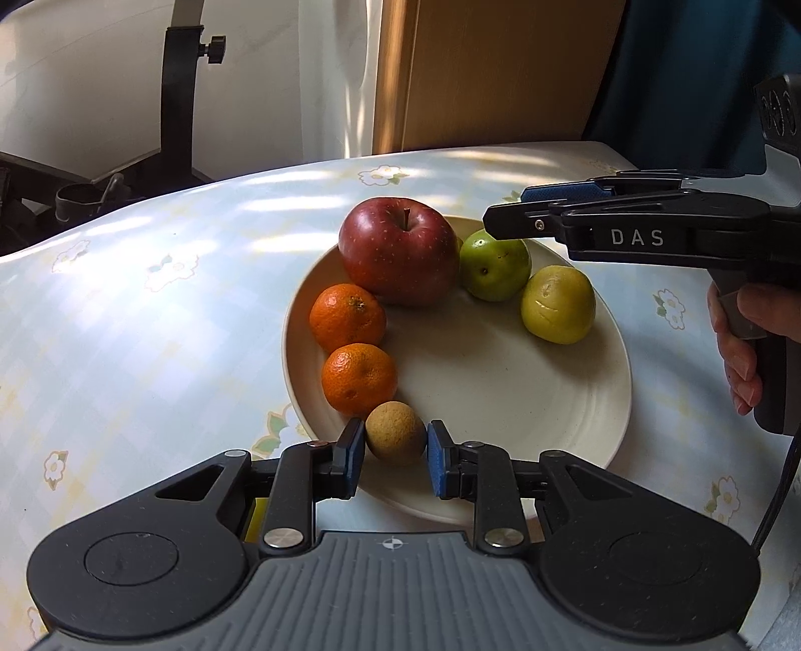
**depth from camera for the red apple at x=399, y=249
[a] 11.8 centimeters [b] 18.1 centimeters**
b

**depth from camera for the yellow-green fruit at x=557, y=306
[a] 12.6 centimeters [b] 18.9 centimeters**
b

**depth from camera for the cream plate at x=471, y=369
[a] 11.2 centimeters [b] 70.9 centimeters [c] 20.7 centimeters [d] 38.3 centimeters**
c

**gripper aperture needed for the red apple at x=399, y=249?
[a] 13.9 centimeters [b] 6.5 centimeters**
b

